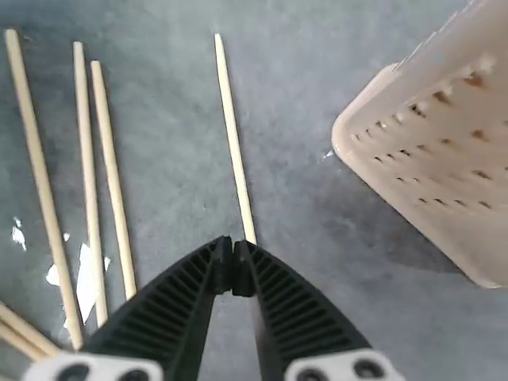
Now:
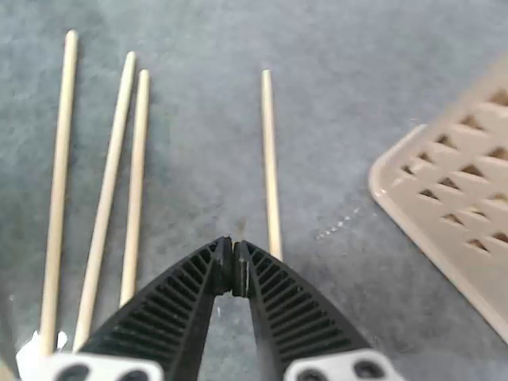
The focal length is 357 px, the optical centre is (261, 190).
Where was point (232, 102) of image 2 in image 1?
[188, 77]
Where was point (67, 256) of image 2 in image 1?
[71, 253]
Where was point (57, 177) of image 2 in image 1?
[42, 186]
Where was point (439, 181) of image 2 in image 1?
[384, 152]
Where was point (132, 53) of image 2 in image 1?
[78, 43]
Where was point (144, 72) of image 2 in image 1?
[95, 64]
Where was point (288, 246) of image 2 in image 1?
[257, 213]
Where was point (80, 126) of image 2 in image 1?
[49, 132]
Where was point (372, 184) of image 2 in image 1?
[335, 142]
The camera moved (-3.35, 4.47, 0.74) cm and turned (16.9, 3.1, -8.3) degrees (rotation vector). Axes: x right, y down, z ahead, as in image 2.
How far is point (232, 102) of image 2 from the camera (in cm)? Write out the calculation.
Match in image 1: (188, 77)
Lens distortion: small
With the camera's turn undone = (188, 77) rotated by (-16.9, -3.1, 8.3) degrees = (181, 175)
Disparity in y = 175 - 102 = 73 px
Pixels from centre = 175 - 190 = -15 px
Depth = (focal length × move down - pixels from centre × move ahead) / disparity = (357 × 4.47 - (-15) × 0.74) / 73 = (1595.79 - (-11.1)) / 73 = 1606.89 / 73 = 22.0 cm
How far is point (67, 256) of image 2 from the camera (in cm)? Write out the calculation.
Match in image 1: (71, 253)
Lens distortion: small
With the camera's turn undone = (71, 253) rotated by (-16.9, -3.1, 8.3) degrees = (10, 340)
Disparity in y = 340 - 256 = 84 px
Pixels from centre = 340 - 190 = 150 px
Depth = (focal length × move down - pixels from centre × move ahead) / disparity = (357 × 4.47 - 150 × 0.74) / 84 = (1595.79 - 111) / 84 = 1484.79 / 84 = 17.7 cm
